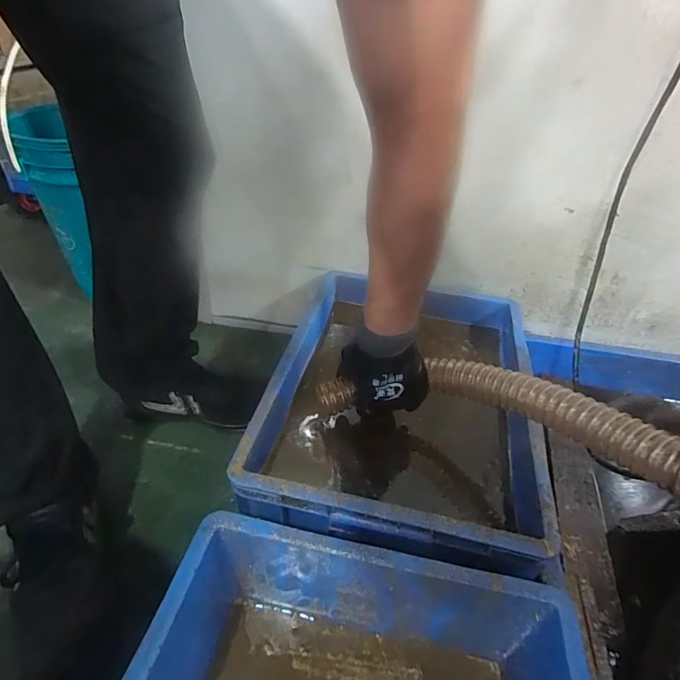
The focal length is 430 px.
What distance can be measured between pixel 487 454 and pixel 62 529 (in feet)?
2.012

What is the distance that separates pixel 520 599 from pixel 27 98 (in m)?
1.028

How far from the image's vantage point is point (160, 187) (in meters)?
0.491

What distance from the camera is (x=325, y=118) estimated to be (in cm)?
69.9

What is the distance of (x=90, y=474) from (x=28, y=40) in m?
0.490

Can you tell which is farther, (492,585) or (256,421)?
(256,421)

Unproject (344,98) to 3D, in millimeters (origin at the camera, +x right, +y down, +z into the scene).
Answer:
(7, -377, 669)

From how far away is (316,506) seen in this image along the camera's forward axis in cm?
47.4

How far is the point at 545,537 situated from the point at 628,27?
0.624 meters

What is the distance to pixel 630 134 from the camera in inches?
23.36

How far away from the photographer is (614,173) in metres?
0.634

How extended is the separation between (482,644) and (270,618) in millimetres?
243

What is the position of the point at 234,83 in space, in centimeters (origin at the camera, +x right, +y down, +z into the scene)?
(-16.6, -40.5, 67.7)

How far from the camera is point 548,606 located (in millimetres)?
394

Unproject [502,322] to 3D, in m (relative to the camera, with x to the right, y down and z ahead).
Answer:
(0.290, -0.032, 0.766)

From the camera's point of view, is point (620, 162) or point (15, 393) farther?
point (620, 162)

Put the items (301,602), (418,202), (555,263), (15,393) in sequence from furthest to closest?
(555,263) > (301,602) > (15,393) > (418,202)

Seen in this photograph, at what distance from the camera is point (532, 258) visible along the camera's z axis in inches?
29.27

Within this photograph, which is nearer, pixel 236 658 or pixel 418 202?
pixel 418 202

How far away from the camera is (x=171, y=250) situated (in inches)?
20.74

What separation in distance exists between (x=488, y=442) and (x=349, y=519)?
1.165 feet

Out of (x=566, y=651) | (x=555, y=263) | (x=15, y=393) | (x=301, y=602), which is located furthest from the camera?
(x=555, y=263)

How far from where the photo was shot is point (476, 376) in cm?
53.2
